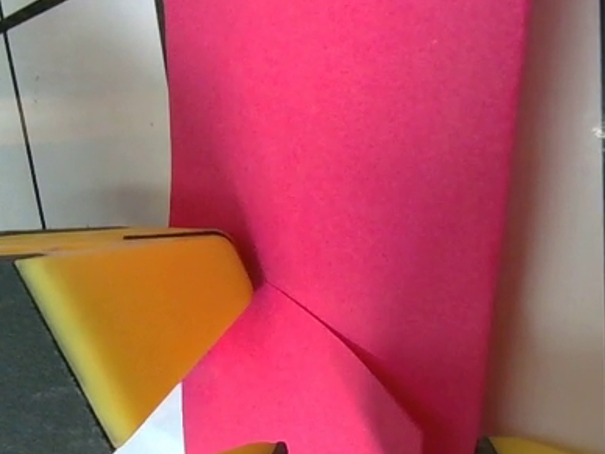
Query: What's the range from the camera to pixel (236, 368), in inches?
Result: It's roughly 6 inches from the lens.
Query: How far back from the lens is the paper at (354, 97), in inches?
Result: The camera is 4 inches from the paper at (354, 97).
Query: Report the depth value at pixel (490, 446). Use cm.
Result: I'd say 8 centimeters.
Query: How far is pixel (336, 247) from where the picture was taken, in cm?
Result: Maybe 11 centimeters.
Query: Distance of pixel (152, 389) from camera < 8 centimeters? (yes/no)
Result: no
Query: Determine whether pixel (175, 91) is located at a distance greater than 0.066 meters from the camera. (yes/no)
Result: yes
